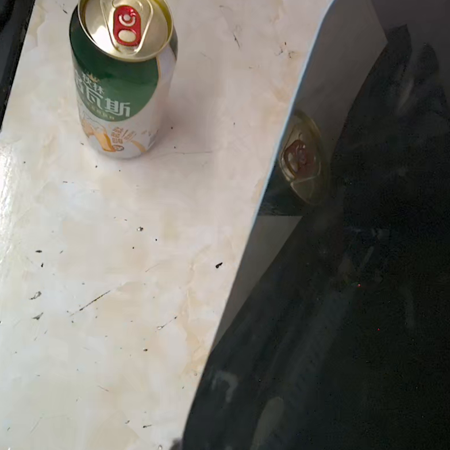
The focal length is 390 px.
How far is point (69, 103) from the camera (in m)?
0.323
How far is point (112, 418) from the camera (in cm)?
27.8
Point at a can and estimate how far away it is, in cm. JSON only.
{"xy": [123, 38], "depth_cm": 22.2}
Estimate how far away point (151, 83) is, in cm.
23.8
